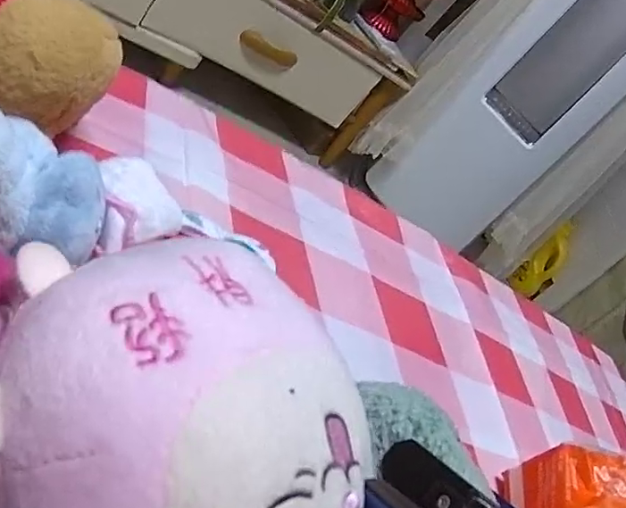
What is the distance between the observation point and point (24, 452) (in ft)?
0.313

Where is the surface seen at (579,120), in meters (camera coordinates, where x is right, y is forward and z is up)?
(0.626, 1.442, 0.318)

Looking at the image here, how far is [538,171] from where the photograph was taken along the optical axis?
151.7 cm

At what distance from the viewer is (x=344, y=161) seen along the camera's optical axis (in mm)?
1608

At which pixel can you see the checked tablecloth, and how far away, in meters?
[379,280], 0.410 meters

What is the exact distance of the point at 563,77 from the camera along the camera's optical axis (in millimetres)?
1397

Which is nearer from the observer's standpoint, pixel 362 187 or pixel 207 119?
pixel 207 119

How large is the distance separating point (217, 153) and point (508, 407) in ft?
0.811

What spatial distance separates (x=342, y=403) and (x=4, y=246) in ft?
0.388

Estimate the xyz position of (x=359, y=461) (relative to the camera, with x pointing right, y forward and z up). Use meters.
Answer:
(0.009, 0.117, -0.037)

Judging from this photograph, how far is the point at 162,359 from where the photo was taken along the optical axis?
0.098 meters

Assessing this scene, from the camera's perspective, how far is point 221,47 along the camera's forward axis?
129.2 cm

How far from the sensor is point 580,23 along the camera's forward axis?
1.336m

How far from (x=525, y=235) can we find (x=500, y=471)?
1.315 metres

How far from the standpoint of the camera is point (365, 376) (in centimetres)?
32.7

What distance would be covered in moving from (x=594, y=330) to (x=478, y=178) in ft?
2.180

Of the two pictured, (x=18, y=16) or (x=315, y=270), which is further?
(x=315, y=270)

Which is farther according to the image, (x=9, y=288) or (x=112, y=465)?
(x=9, y=288)
